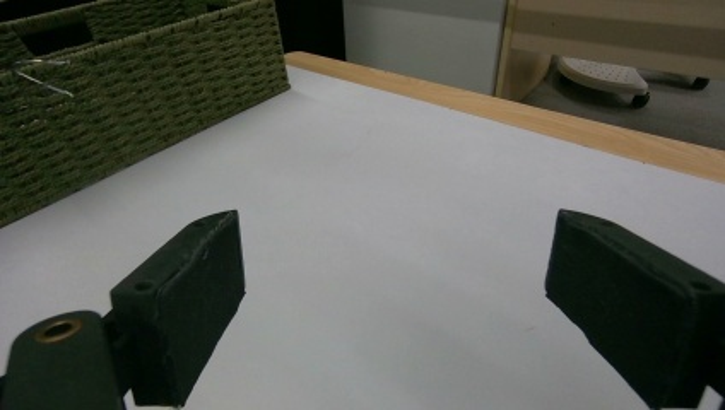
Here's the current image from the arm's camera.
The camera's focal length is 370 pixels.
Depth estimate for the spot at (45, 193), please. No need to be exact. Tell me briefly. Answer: Roughly 357 mm.
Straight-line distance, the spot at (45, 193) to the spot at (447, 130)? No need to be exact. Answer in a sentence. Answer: I'd say 408 mm.
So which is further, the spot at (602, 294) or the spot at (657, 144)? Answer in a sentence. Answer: The farther one is the spot at (657, 144).
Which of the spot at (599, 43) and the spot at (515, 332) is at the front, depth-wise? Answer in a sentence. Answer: The spot at (515, 332) is closer to the camera.
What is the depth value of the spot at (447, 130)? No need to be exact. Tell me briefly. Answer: 406 mm from the camera.
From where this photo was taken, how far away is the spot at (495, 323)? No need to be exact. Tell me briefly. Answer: Looks like 229 mm.
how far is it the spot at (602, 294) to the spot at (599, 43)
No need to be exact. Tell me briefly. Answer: Around 1434 mm, point to point.
